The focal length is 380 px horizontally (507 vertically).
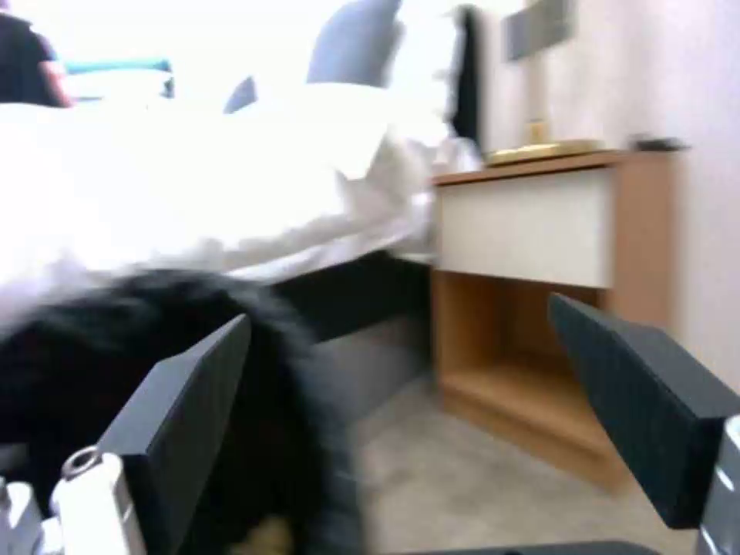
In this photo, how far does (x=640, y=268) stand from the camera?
666 mm

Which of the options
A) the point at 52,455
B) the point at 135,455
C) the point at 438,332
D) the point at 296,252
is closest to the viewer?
the point at 135,455

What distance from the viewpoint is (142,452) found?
0.071m

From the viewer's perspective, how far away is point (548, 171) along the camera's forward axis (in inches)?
26.29

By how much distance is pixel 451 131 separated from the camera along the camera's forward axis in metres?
1.078

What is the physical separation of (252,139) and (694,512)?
694mm

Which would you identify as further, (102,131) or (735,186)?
(735,186)

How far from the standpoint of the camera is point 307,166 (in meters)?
0.716

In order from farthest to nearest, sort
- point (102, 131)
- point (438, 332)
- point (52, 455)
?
point (438, 332)
point (102, 131)
point (52, 455)

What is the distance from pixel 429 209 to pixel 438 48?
1.353ft

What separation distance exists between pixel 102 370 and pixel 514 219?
2.153 ft

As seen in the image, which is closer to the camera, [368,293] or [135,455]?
[135,455]

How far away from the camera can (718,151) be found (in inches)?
28.45

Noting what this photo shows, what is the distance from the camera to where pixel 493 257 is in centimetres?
76.4

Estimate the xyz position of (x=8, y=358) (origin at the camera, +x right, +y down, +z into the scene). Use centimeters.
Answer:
(-23.2, 4.1, 24.2)

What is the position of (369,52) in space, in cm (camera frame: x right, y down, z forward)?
(-0.1, -44.4, 101.7)

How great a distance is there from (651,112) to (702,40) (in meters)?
0.116

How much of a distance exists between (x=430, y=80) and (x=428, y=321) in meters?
0.514

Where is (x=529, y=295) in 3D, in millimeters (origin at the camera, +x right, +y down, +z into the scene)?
(436, 46, 1039)

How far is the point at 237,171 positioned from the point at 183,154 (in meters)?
0.084

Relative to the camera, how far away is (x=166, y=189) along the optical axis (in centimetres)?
57.8

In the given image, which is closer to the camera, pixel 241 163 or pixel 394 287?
pixel 241 163

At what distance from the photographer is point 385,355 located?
0.991 metres
